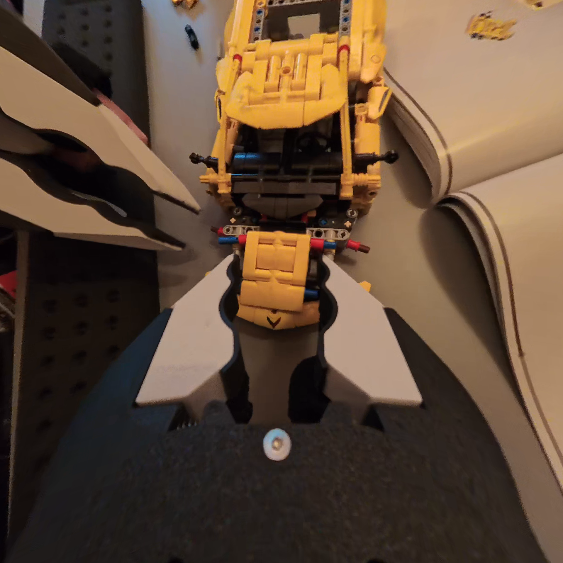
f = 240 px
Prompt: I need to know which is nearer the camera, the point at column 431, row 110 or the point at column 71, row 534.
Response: the point at column 71, row 534

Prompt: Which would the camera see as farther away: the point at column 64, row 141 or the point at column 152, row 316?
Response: the point at column 152, row 316

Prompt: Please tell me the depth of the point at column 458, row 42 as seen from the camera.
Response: approx. 18.4 centimetres

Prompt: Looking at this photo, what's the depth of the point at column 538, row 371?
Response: approx. 14.3 centimetres

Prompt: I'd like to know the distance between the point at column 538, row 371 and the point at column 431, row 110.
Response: approx. 18.1 centimetres

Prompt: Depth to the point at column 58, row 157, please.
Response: approx. 14.9 centimetres

